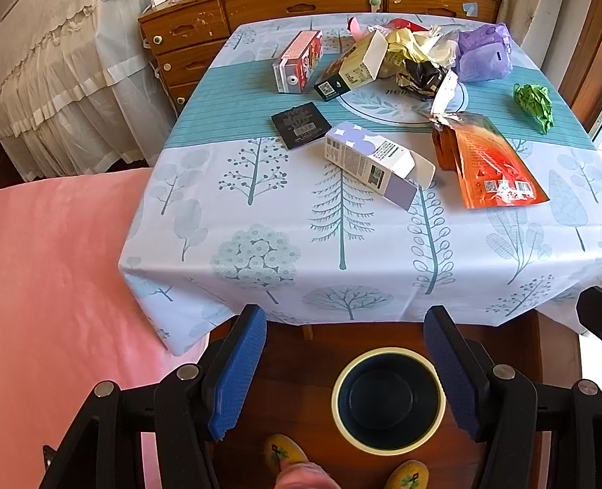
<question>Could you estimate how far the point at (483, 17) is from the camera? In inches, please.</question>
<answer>Estimated at 23 in.</answer>
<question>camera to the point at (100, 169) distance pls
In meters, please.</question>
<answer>Roughly 1.35 m.</answer>
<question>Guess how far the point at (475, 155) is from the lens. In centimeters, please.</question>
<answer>About 27 cm.</answer>
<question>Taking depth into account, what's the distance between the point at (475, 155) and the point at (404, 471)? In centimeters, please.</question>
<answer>I'd say 80 cm.</answer>
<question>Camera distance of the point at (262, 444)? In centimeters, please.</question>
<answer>The point at (262, 444) sits about 76 cm away.</answer>
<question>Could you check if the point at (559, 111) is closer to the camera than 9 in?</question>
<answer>Nope.</answer>
